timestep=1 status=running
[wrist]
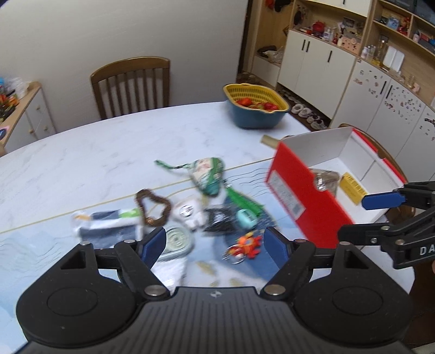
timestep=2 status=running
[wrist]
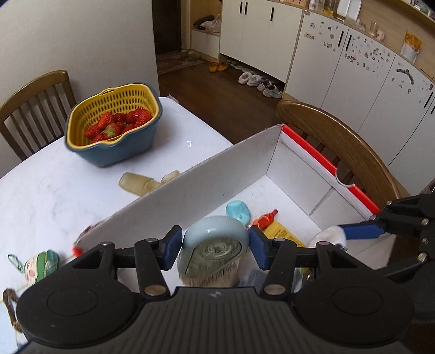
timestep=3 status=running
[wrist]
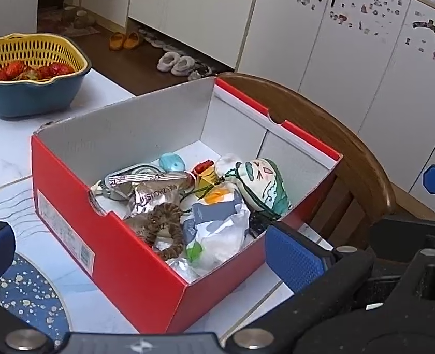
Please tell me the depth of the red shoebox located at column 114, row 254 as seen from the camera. 303 mm
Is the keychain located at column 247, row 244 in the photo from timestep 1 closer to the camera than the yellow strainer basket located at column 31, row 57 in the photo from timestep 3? yes
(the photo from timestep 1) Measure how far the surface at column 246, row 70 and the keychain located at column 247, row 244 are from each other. 3142 mm
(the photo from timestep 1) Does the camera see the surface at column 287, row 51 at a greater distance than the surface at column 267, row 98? yes
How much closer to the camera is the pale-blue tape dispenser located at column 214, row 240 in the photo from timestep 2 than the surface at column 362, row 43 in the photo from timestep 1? 1140 mm
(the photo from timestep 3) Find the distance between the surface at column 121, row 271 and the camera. 305 mm
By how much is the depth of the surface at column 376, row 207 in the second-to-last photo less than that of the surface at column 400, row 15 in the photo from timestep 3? 1384 mm
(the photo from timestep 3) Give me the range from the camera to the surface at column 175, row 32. 2421 mm
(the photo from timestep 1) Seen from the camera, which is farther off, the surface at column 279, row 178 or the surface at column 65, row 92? the surface at column 65, row 92
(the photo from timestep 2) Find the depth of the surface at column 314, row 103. 1610 mm
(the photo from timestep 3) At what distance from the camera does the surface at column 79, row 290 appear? 344 mm
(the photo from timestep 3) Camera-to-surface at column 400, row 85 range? 1712 mm
